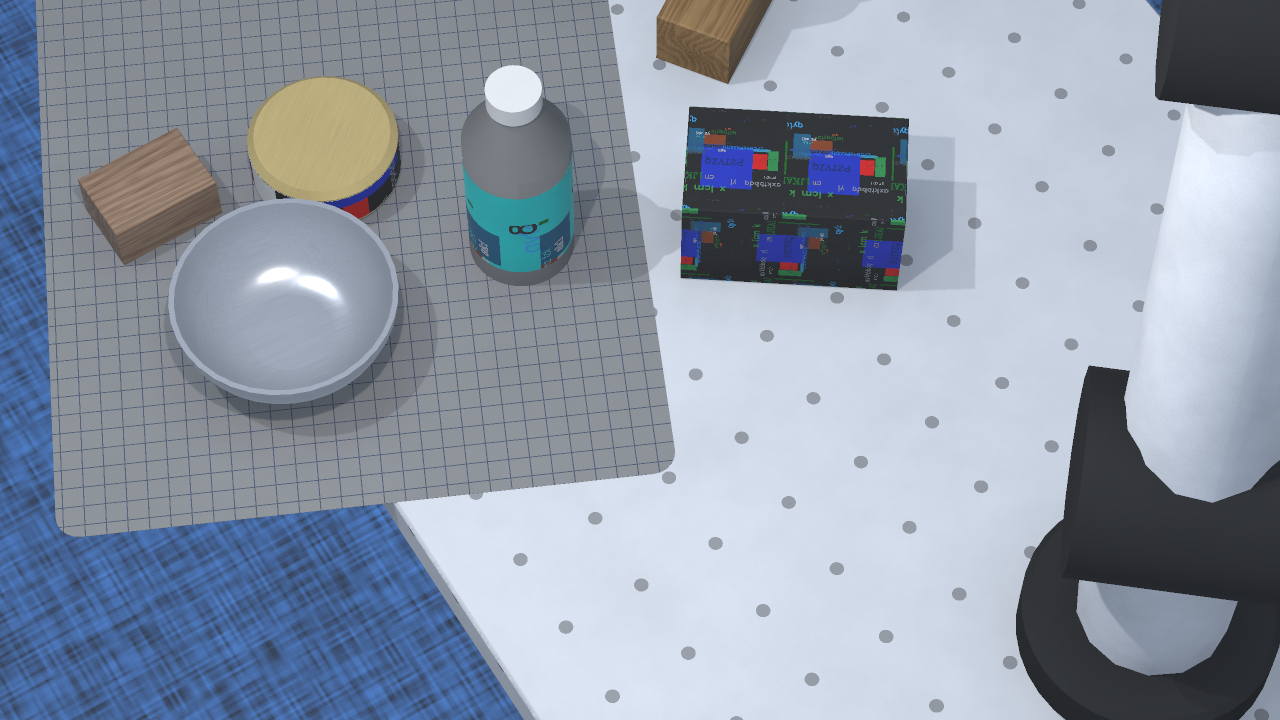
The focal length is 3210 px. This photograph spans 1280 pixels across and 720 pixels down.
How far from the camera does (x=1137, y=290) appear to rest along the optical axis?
1.795m

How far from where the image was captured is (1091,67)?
1871 millimetres

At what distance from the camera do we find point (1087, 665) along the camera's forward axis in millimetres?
1641

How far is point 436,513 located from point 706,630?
0.524ft

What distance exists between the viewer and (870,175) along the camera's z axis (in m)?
1.747

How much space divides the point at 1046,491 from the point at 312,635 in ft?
3.240

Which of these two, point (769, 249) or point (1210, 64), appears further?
point (769, 249)

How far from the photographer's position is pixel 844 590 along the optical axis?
1701 mm

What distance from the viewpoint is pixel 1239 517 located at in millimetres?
1493

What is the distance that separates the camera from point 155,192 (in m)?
1.788

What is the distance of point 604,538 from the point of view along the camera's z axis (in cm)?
171.7

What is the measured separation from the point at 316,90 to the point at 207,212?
0.304ft

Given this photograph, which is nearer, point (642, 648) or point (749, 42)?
point (642, 648)

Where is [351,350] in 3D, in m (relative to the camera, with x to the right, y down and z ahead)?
(-0.159, -0.005, 1.766)

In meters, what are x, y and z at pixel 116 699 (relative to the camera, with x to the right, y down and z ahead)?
(-0.416, 0.270, 2.552)

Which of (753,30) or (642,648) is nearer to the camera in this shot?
(642,648)

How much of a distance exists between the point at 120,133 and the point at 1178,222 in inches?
27.46
